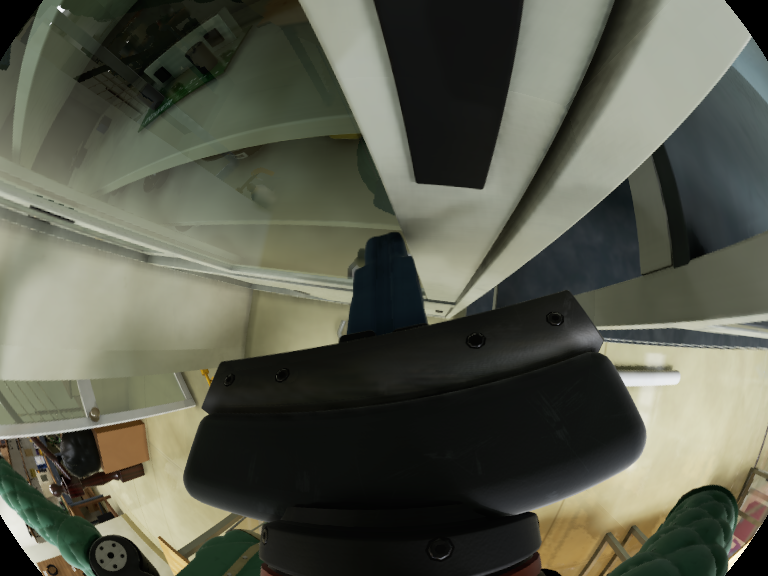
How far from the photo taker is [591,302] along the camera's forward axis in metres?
0.14

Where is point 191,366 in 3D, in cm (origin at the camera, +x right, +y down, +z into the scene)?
(-85.0, 34.6, 94.0)

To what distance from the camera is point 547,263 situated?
45.5cm

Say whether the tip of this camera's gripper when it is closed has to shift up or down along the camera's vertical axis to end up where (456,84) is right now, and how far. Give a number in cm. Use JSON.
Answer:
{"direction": "up", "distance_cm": 1.6}

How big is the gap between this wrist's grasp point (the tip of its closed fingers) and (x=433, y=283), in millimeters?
148

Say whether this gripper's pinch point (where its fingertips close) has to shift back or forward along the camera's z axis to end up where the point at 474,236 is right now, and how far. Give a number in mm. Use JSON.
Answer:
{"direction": "back", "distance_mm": 25}

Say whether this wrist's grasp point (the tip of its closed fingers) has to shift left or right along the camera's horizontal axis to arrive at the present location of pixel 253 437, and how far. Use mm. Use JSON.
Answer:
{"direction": "left", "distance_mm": 33}

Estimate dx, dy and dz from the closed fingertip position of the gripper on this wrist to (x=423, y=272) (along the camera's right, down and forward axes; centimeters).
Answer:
(3.3, 0.8, 8.6)

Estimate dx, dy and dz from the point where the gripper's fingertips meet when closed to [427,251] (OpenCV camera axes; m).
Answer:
(0.025, -0.001, 0.016)

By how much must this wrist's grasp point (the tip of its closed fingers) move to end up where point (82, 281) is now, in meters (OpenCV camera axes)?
(-0.916, 0.002, 0.290)

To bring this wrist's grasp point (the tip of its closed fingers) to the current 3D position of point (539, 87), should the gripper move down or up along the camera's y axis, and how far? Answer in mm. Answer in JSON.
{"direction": "up", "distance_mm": 16}

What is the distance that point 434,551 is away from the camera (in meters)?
0.02

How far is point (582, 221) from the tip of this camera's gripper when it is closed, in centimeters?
52.5

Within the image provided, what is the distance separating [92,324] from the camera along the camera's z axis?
0.48 meters

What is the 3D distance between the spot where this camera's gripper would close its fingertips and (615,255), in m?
0.56

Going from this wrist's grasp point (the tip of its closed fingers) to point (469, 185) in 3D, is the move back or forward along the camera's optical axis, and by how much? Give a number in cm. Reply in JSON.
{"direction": "back", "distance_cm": 7.6}

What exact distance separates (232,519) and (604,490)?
6.525 ft

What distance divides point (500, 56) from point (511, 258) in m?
0.12

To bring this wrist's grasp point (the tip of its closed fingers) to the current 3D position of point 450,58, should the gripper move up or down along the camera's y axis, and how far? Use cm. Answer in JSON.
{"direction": "up", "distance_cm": 1.7}

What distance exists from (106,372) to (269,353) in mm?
834
